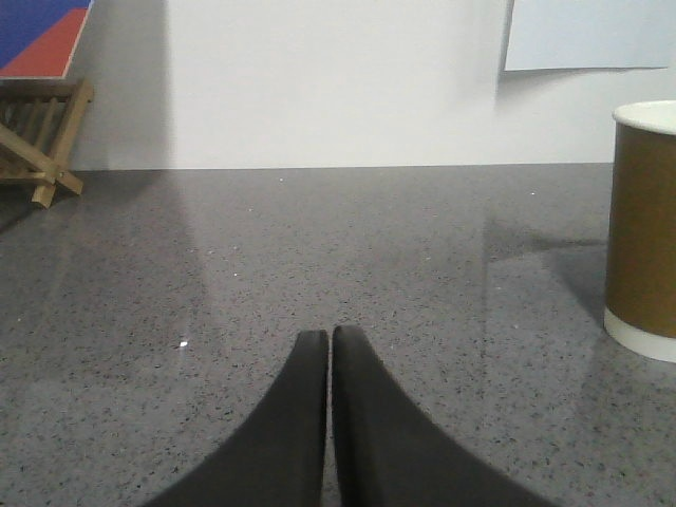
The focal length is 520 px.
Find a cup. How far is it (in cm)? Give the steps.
Position in the image: (643, 233)
Edges: (639, 102), (639, 354)
Apparent span = 354 - 102 = 252 px
True span: about 14.2 cm
Depth = focal length * true span / apparent span = 520 * 14.2 / 252 = 29.3 cm
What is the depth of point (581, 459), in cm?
22.2
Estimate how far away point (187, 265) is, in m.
0.414
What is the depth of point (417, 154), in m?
0.662
